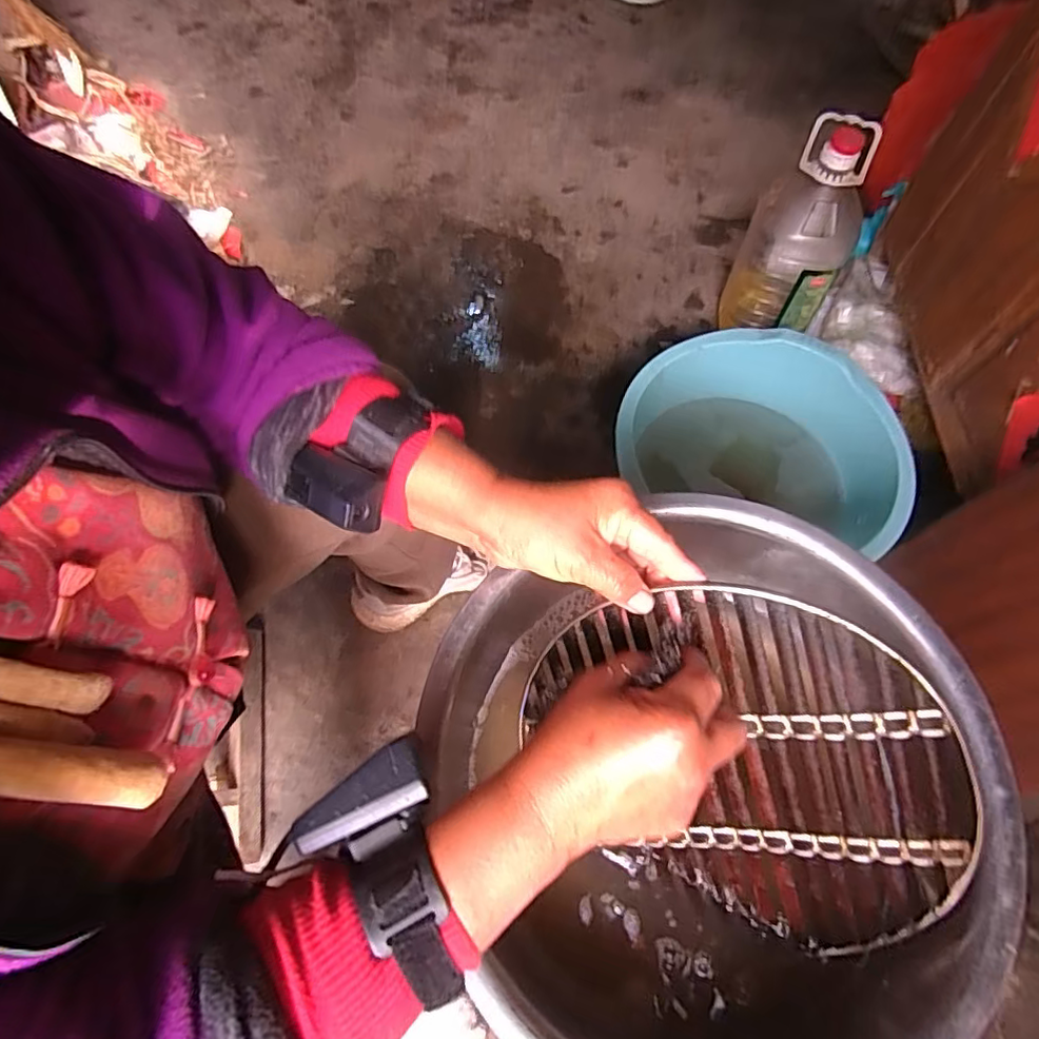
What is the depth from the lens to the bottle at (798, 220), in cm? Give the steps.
Edge pixels: (851, 114), (762, 329)
True size across the view ≈ 37.7 cm
Apparent size = sqrt((851 - 762)^2 + (329 - 114)^2) = 233 px
Focal length ≈ 600 px
Depth = focal length * true size / apparent size = 600 * 37.7 / 233 = 97.1 cm
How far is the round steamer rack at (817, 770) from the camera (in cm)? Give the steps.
Edge pixels: (535, 665), (974, 871)
True size across the view ≈ 29.8 cm
Apparent size = sqrt((974 - 535)^2 + (871 - 665)^2) = 485 px
Depth = focal length * true size / apparent size = 600 * 29.8 / 485 = 36.9 cm
